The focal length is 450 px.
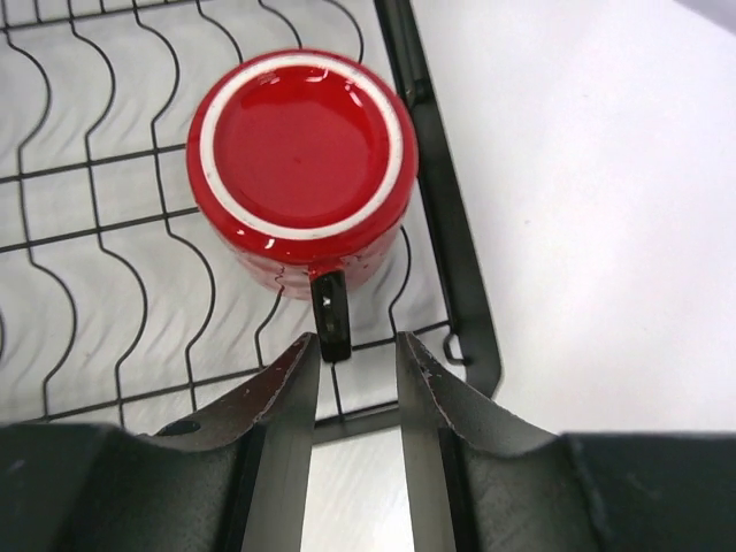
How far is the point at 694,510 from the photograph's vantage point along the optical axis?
0.102 feet

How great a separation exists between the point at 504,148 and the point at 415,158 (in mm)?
141

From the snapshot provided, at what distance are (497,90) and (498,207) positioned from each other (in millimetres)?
79

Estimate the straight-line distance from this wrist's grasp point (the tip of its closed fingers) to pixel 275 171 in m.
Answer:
0.07

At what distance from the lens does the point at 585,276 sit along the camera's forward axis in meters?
0.27

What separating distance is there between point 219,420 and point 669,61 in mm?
365

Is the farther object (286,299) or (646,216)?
(646,216)

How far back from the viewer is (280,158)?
157mm

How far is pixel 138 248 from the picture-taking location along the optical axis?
0.23m

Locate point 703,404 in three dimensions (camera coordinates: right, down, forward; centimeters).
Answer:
(20.0, 7.4, 26.5)

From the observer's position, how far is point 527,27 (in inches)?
11.72

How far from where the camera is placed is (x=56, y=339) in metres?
0.22

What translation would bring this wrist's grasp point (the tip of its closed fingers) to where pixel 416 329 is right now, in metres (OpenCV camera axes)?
(0.030, 0.006, 0.092)

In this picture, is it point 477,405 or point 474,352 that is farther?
point 474,352

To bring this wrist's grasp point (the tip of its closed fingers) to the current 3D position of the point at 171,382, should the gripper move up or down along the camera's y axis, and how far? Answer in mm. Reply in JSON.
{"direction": "down", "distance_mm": 31}

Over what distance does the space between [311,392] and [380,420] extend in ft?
0.39

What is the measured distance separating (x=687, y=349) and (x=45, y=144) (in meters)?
0.39

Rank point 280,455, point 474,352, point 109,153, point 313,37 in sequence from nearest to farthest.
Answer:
point 280,455 < point 474,352 < point 109,153 < point 313,37

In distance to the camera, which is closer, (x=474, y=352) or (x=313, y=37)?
(x=474, y=352)

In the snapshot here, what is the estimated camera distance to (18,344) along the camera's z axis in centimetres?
22.2

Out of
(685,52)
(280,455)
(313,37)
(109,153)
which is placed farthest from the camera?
(685,52)

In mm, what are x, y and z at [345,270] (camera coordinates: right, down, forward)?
(-8, -3, 172)

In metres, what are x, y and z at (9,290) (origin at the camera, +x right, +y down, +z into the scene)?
(-0.182, 0.005, 0.226)

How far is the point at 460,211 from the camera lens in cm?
20.9

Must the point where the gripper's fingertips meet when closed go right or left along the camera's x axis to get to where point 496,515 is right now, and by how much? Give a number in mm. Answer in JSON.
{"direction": "right", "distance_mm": 19}

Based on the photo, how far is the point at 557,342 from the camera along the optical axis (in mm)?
265

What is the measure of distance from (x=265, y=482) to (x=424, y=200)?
0.660 ft
